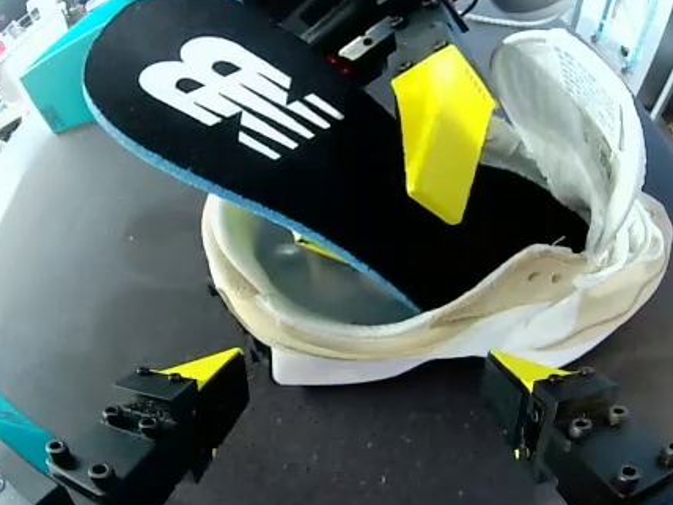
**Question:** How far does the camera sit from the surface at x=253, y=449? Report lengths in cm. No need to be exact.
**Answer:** I'd say 17 cm.

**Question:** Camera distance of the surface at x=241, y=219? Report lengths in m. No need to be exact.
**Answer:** The surface at x=241, y=219 sits about 0.11 m away.

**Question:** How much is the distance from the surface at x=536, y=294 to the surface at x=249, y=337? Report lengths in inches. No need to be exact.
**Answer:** About 7 in.

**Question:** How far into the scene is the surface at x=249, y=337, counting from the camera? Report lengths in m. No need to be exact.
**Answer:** Approximately 0.21 m.

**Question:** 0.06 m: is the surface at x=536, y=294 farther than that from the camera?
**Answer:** yes

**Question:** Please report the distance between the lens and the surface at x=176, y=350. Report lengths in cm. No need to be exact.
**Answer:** Its depth is about 21 cm.

